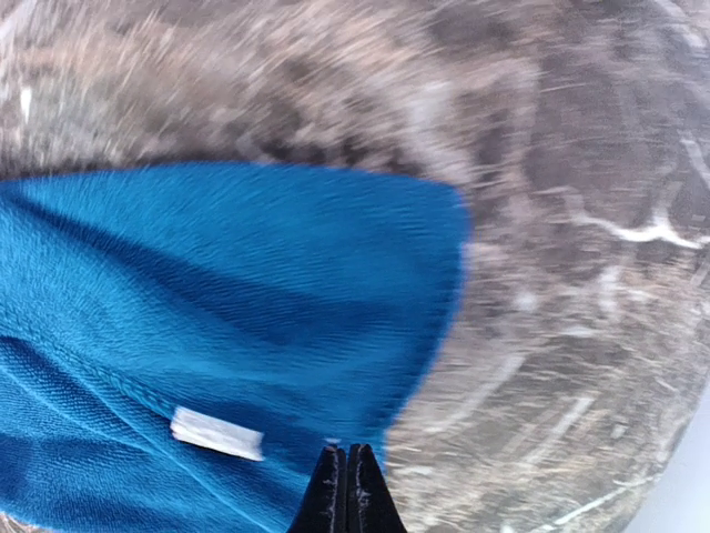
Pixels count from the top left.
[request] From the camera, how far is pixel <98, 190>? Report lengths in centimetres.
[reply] Approximately 8.4cm
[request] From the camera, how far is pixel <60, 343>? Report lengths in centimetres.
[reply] Approximately 8.7cm
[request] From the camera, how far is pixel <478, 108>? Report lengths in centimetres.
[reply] Approximately 9.9cm
